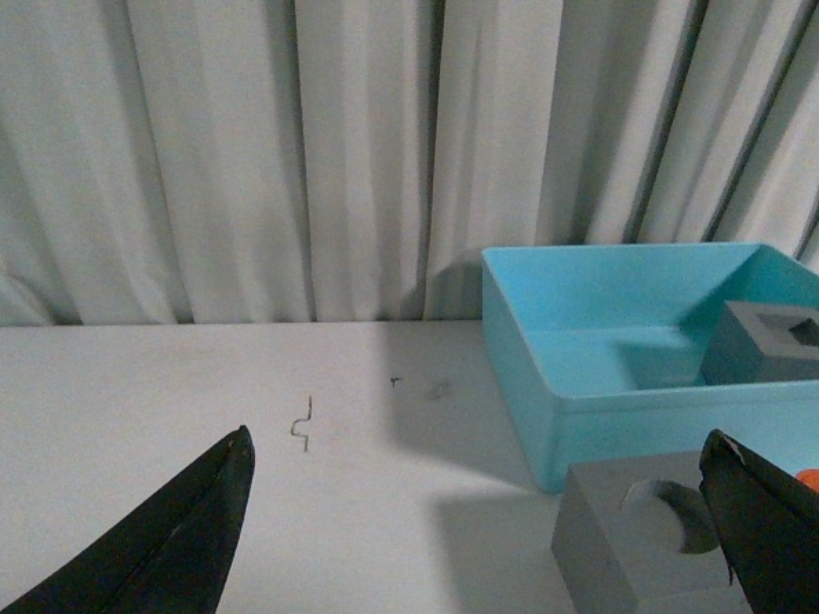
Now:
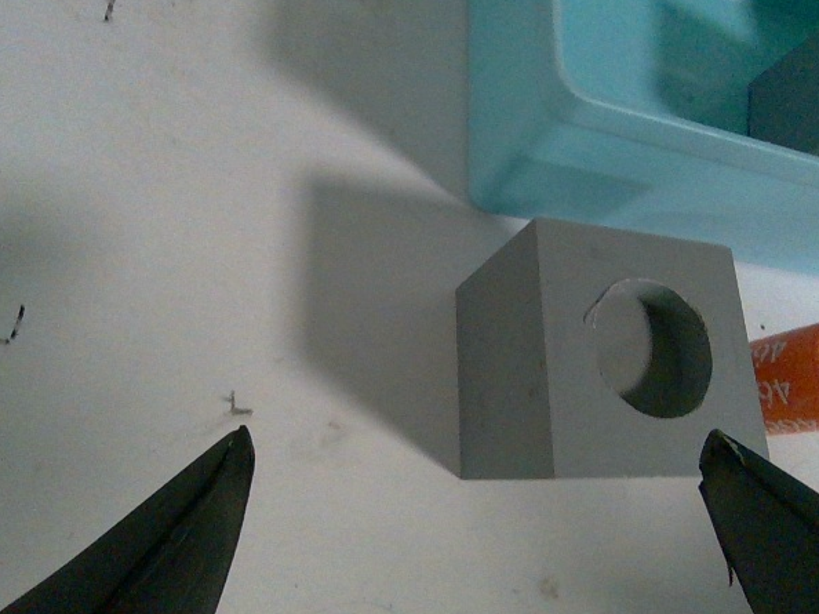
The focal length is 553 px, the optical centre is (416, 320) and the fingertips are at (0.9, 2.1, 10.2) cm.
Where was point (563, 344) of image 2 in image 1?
[612, 525]
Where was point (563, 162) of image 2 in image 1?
[577, 437]
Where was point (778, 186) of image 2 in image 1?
[736, 409]
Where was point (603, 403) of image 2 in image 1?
[654, 552]
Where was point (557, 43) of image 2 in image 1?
[543, 378]
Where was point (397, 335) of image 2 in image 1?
[521, 586]
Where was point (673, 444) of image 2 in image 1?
[711, 566]
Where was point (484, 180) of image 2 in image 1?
[541, 469]
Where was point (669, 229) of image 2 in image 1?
[659, 451]
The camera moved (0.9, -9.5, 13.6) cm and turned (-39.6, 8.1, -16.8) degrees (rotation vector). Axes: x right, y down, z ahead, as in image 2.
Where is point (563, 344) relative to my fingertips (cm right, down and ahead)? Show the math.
In image 1: (612, 525)
Lens distortion: small
Without the rotation = (612, 525) rotated by (39.6, -8.1, 16.8) degrees = (514, 166)
Disparity in y = 166 - 344 = -178 px
Pixels from centre = 166 - 320 = -154 px
Depth = (focal length * move down - pixels from centre * move ahead) / disparity = (553 * (-9.5) - (-154) * 13.6) / (-178) = (-5253.5 - (-2094.4)) / (-178) = -3159.1 / (-178) = 17.7 cm
Right of the camera = (x - centre x) * depth / focal length = (563 - 416) * 17.7 / 553 = 4.7 cm
Down from the camera = (y - centre y) * depth / focal length = (344 - 320) * 17.7 / 553 = 0.8 cm
Offset = (right, down, depth) - fingertips = (4.7, 0.8, 17.7) - (0.9, 2.1, 10.2) = (3.8, -1.3, 7.5) cm
Is that point where the fingertips would close? no
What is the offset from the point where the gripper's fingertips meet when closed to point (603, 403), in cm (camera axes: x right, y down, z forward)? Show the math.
In image 1: (654, 552)
Lens distortion: small
Without the rotation = (654, 552) rotated by (39.6, -8.1, 16.8) degrees = (538, 199)
Disparity in y = 199 - 403 = -204 px
Pixels from centre = 199 - 320 = -121 px
Depth = (focal length * move down - pixels from centre * move ahead) / disparity = (553 * (-9.5) - (-121) * 13.6) / (-204) = (-5253.5 - (-1645.6)) / (-204) = -3607.9 / (-204) = 17.7 cm
Right of the camera = (x - centre x) * depth / focal length = (603 - 416) * 17.7 / 553 = 6.0 cm
Down from the camera = (y - centre y) * depth / focal length = (403 - 320) * 17.7 / 553 = 2.7 cm
Offset = (right, down, depth) - fingertips = (6.0, 2.7, 17.7) - (0.9, 2.1, 10.2) = (5.1, 0.6, 7.5) cm
Is that point where the fingertips would close? no
